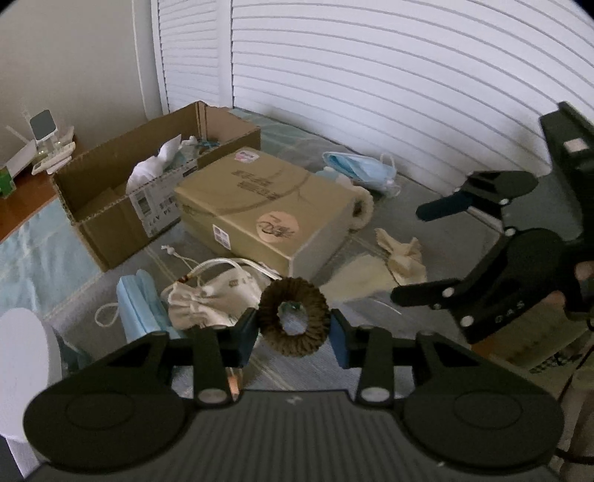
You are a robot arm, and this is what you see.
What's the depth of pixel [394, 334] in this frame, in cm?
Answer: 20.6 cm
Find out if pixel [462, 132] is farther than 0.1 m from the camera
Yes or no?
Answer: yes
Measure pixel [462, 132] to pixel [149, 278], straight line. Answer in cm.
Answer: 37.5 cm
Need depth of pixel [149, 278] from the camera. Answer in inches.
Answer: 7.5 in
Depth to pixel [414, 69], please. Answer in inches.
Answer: 10.7 in
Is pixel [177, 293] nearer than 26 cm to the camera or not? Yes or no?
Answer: yes
